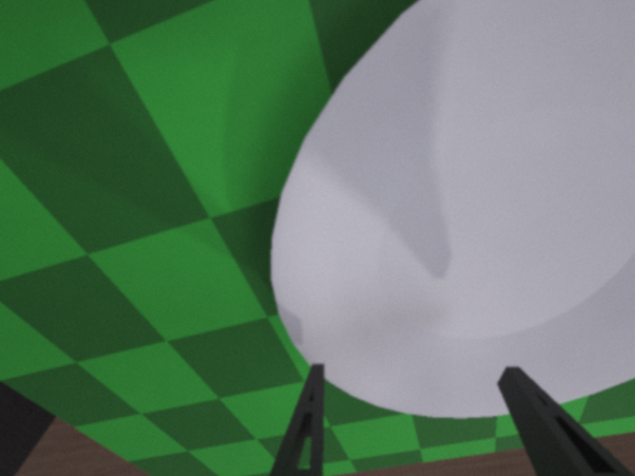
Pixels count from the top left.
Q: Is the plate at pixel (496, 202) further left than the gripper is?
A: Nope
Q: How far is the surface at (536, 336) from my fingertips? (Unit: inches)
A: 2.9
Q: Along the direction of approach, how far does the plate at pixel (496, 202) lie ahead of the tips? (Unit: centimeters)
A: 2.9
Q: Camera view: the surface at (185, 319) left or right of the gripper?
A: left
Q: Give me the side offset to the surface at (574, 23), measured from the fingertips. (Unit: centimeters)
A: right by 2.4
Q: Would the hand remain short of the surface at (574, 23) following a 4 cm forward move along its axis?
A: Nope
